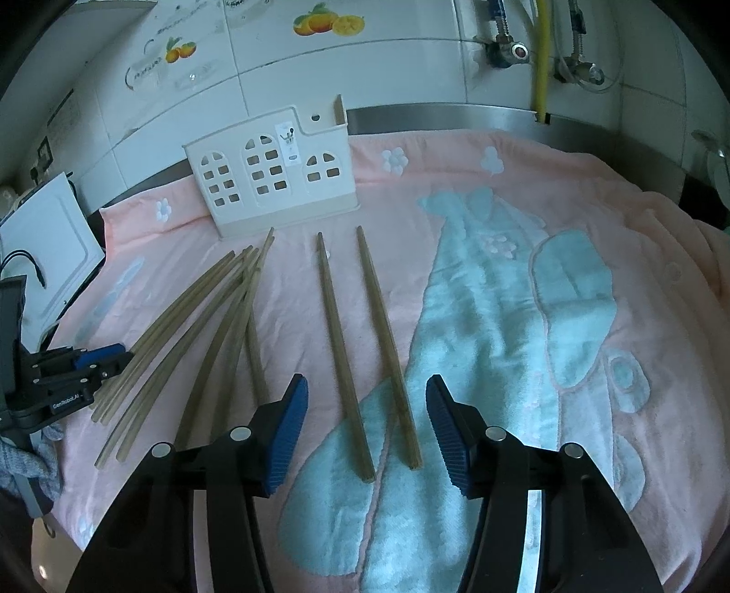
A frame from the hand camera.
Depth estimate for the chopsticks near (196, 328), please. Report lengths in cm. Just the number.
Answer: 21.4
